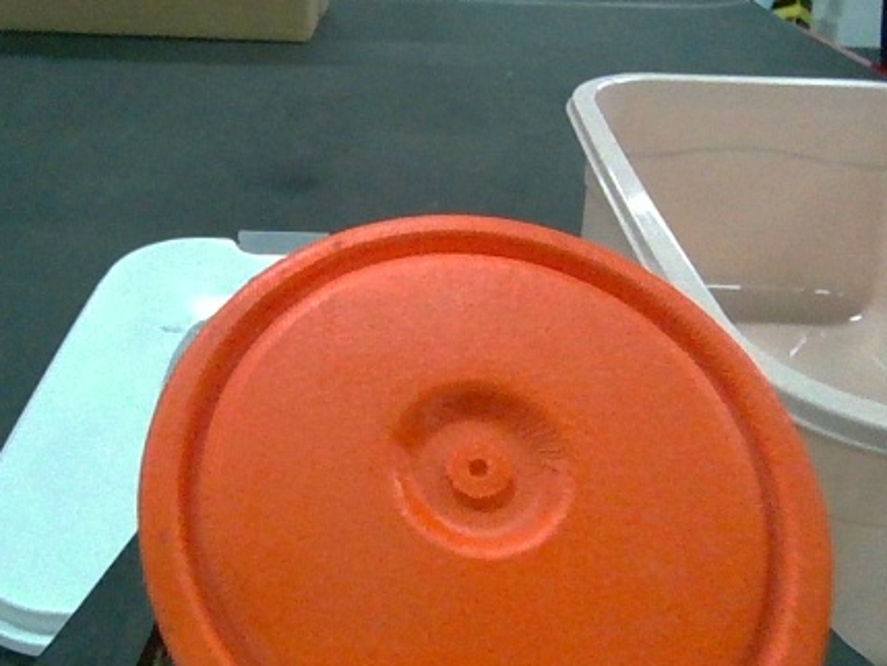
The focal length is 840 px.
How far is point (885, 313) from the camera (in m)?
0.506
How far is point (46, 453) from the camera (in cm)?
41.3
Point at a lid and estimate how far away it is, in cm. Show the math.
Pixel: (484, 528)
Edge pixels: (141, 503), (819, 500)
Size in pixels = sqrt((819 - 141)^2 + (503 - 500)^2) = 678 px
Real size ≈ 5.2 cm
Depth = focal length * real size / size in pixels = 840 * 5.2 / 678 = 6.4 cm
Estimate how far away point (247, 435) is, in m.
0.064
